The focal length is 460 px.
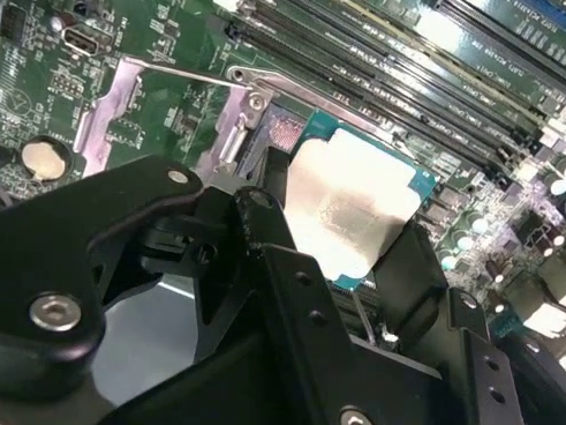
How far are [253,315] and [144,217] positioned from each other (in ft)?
0.094

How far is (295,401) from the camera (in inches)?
2.53

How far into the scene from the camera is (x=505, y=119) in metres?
0.204

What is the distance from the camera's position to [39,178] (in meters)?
0.231

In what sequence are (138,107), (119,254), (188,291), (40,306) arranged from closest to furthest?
(40,306)
(119,254)
(138,107)
(188,291)

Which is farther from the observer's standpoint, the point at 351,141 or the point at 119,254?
the point at 351,141

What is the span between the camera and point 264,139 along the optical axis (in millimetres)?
213

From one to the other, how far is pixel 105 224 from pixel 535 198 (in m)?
0.217

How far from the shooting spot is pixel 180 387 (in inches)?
2.53

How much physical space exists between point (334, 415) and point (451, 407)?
3.4 cm

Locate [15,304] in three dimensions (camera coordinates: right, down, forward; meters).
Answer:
(-0.034, 0.012, 0.060)

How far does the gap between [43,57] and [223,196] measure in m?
0.141

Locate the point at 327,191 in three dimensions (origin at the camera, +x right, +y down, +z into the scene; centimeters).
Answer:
(1.4, -0.6, 13.8)

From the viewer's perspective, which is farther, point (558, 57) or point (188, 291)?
point (188, 291)

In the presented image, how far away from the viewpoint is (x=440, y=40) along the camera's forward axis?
193 mm

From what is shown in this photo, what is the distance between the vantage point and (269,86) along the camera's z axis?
0.670 feet

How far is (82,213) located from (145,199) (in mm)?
14

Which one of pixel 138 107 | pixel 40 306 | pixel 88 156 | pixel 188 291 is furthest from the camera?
pixel 188 291

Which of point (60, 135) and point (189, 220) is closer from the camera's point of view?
point (189, 220)

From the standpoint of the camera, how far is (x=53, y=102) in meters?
0.217

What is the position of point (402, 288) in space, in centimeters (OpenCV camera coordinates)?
(3.6, 2.3, 13.5)

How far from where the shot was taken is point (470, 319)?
109 millimetres

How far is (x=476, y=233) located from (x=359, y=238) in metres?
0.123
